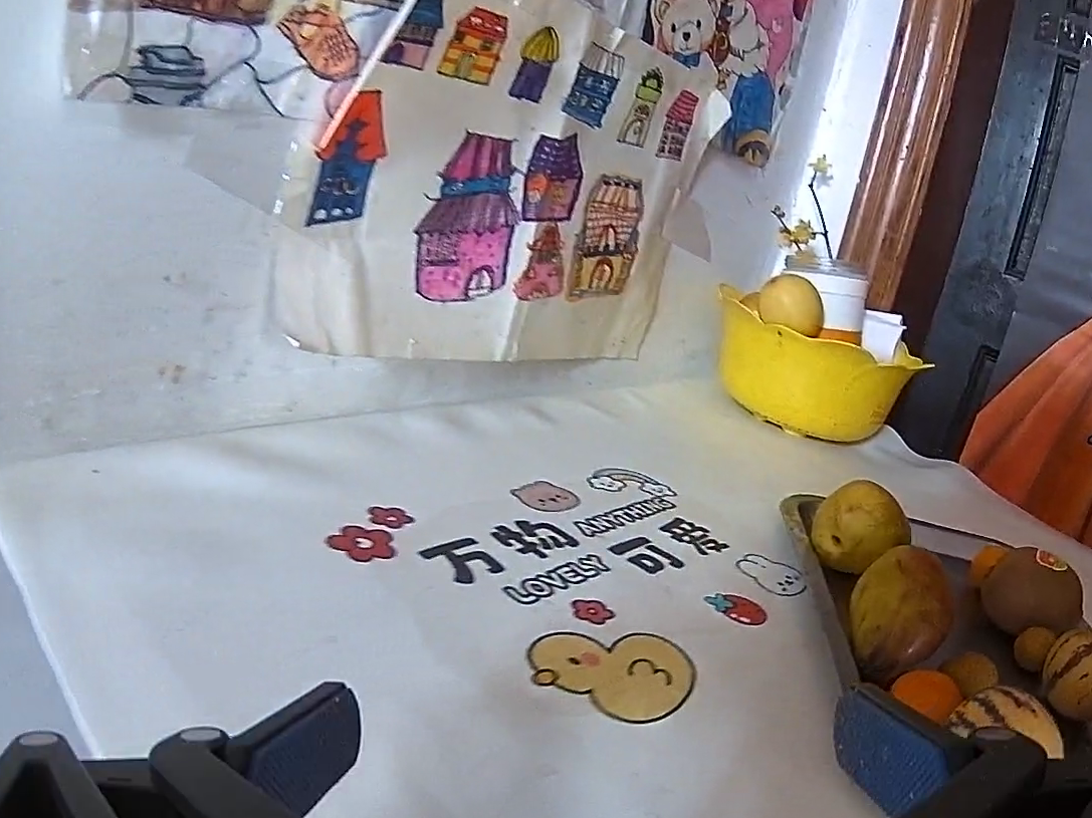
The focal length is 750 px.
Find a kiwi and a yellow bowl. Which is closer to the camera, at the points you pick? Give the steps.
Kiwi: at (1033, 590), depth ≈ 36.8 cm
Yellow bowl: at (793, 381), depth ≈ 61.6 cm
Depths: 36.8 < 61.6
Closer to the camera: kiwi
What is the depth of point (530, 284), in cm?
49.6
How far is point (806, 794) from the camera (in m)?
0.242
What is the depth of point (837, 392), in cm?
61.1
